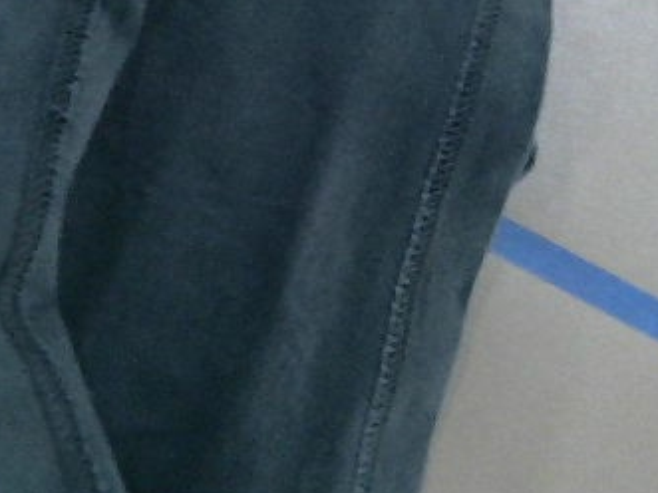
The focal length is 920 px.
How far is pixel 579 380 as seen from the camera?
23.2 cm

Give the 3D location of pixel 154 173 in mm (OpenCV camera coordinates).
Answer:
(-42, -17, 216)

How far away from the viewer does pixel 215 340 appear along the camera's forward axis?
8.44 inches

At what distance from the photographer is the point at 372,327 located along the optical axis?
0.22 m

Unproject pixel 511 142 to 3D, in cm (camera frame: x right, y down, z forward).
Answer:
(4.5, -2.6, 22.8)

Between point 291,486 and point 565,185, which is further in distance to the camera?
point 565,185

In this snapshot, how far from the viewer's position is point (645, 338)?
0.779 feet

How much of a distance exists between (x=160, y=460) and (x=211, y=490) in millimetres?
13

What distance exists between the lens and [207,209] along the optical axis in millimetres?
217

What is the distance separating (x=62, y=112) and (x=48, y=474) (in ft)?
0.26

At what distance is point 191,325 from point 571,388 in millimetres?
93

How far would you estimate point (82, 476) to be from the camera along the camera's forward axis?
197 millimetres

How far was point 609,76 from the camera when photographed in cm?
24.3

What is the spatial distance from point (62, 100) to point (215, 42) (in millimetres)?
40

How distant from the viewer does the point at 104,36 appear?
21.5 cm

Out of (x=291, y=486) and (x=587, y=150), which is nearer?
(x=291, y=486)

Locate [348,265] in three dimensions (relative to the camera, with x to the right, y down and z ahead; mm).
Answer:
(5, 4, 222)

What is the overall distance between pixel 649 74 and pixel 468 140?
2.25 inches

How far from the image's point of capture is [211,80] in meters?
0.22

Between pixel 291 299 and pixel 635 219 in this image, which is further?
pixel 635 219

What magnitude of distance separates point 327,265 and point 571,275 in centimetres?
6.2
